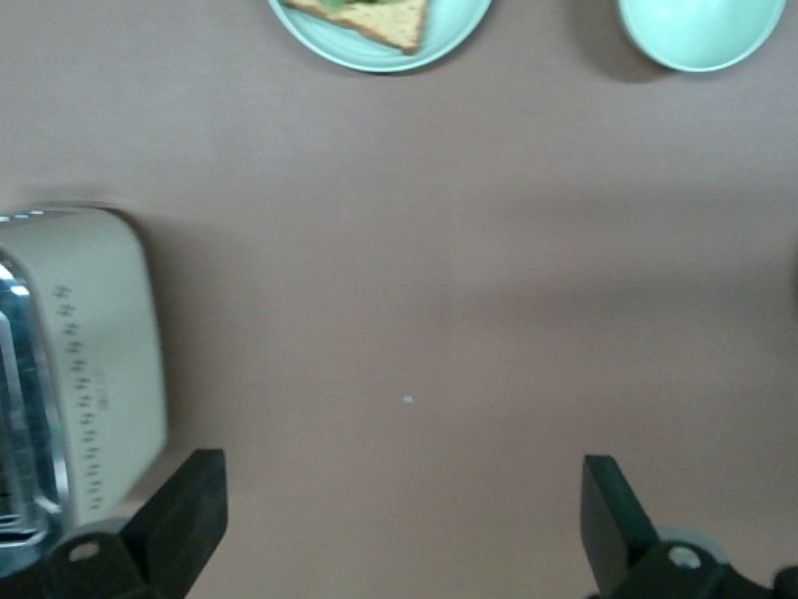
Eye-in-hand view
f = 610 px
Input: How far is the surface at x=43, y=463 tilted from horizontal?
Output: About 2°.
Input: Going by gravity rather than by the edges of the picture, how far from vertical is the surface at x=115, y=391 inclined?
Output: About 0°.
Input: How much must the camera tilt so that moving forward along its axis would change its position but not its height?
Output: About 76°.
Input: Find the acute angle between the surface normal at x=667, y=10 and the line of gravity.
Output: About 7°.
